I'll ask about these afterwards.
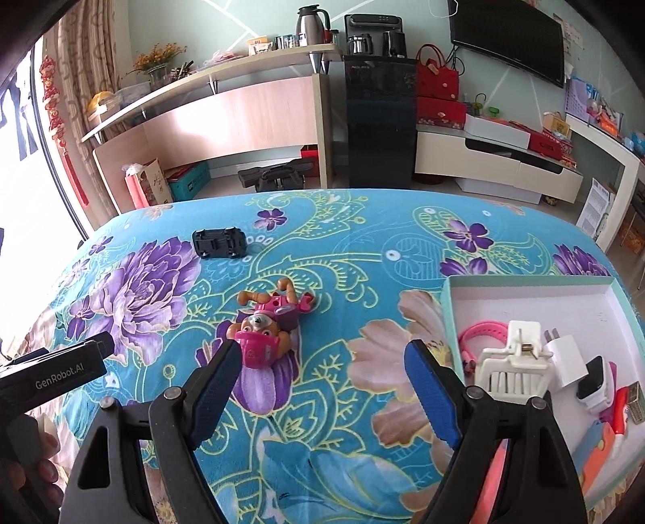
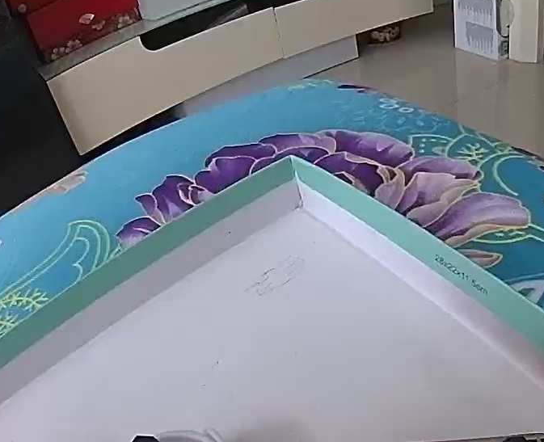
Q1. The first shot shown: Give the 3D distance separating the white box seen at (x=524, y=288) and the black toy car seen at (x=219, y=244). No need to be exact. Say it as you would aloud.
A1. thirty-three centimetres

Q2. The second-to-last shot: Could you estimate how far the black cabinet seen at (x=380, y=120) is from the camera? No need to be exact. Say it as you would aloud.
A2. ninety-three centimetres

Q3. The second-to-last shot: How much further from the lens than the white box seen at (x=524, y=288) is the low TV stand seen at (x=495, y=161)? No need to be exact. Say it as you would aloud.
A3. seventy-eight centimetres

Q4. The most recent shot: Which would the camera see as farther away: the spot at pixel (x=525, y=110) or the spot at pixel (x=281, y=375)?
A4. the spot at pixel (x=525, y=110)

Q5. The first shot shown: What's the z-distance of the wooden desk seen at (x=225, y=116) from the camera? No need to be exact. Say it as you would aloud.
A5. one hundred ten centimetres

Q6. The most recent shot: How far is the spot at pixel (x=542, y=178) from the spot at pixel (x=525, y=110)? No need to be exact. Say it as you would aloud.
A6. one hundred fourteen centimetres

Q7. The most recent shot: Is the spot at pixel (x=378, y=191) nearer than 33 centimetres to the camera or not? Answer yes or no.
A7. yes

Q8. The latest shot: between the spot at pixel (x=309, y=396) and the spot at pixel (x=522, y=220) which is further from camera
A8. the spot at pixel (x=522, y=220)

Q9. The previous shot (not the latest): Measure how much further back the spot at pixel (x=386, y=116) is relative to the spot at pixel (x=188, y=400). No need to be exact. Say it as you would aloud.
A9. eighty-five centimetres

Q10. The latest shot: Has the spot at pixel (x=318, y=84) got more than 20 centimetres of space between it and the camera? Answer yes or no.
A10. yes

